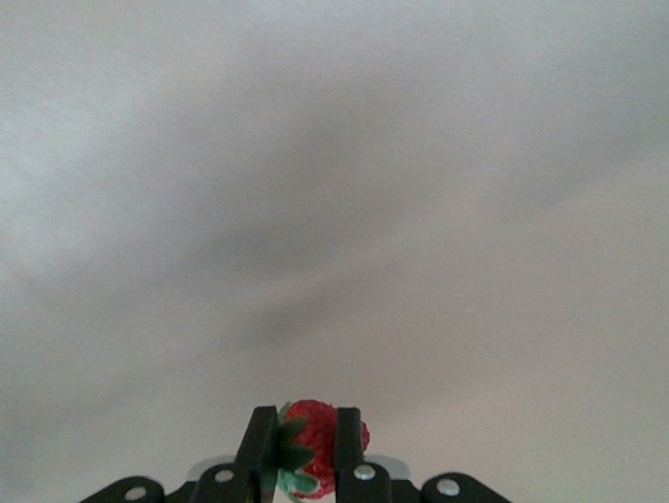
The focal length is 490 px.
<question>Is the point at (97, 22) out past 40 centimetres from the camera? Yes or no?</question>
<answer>no</answer>
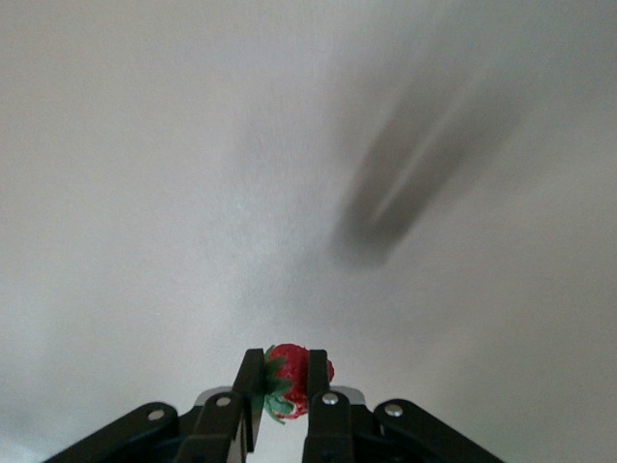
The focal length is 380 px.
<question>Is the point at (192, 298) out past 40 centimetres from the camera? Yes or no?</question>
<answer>no</answer>
